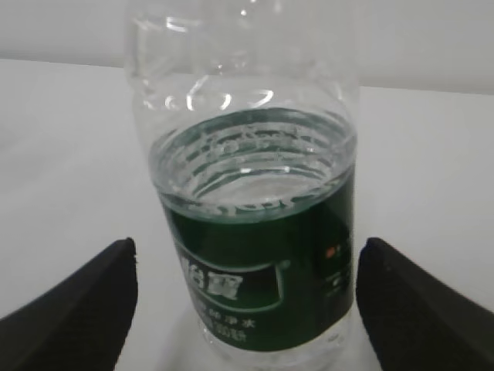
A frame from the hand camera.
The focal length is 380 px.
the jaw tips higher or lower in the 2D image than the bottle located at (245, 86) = lower
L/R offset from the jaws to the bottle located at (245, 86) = right 0.6 cm
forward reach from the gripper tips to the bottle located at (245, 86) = 27.0 cm
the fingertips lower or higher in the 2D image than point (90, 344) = higher
